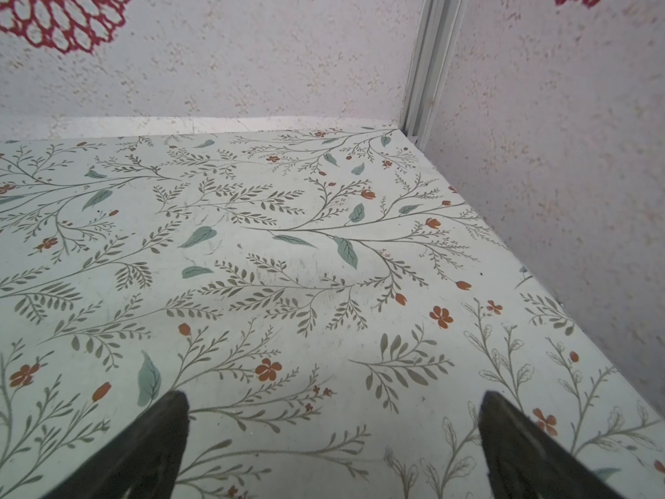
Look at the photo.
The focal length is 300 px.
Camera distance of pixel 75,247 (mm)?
244

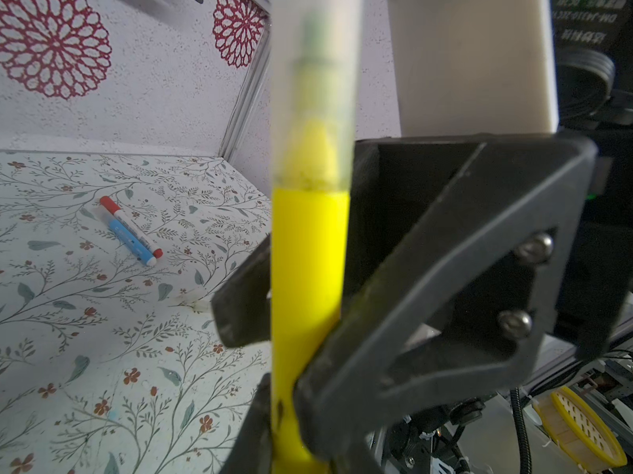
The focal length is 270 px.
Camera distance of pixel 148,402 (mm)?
278

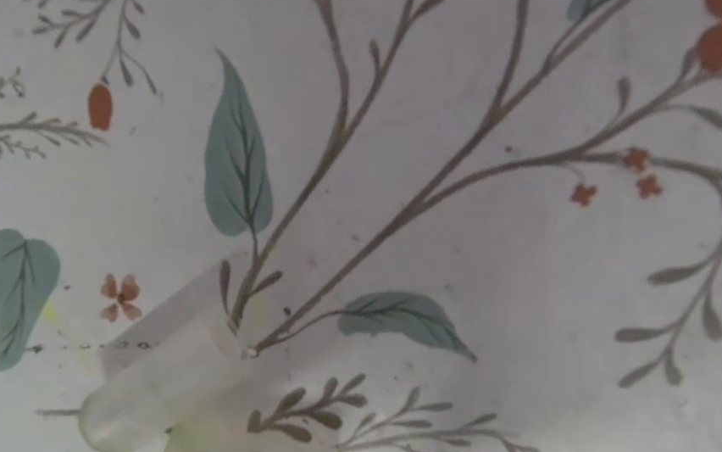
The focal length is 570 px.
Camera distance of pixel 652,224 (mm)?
110

